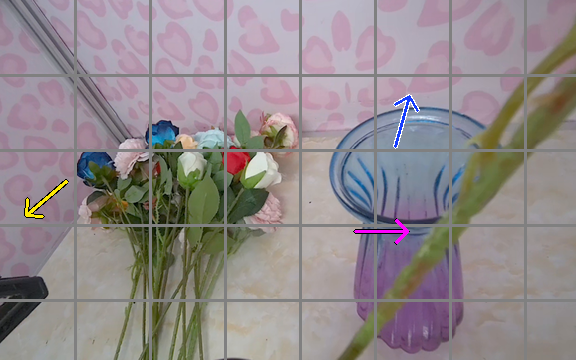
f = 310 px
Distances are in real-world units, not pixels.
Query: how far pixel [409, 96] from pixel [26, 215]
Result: 31 inches.
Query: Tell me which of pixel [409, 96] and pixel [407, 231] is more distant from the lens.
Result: Pixel [409, 96].
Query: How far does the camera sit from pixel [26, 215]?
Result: 24 inches.
